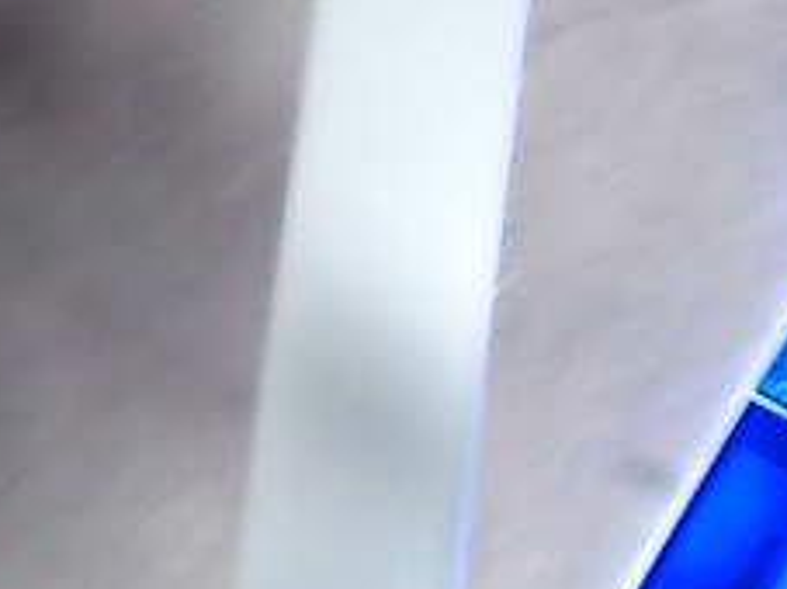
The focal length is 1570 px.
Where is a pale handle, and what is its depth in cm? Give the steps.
Location: (383, 358)
Opposite edges: (246, 484), (473, 509)
Size in pixels = √((473 − 246)² + (509 − 484)²) = 228 px
Actual size ≈ 1.7 cm
Distance = focal length × actual size / size in pixels = 1570 × 1.7 / 228 = 11.7 cm
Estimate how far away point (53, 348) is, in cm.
26.6
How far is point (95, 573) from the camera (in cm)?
27.1
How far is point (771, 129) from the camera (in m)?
0.252
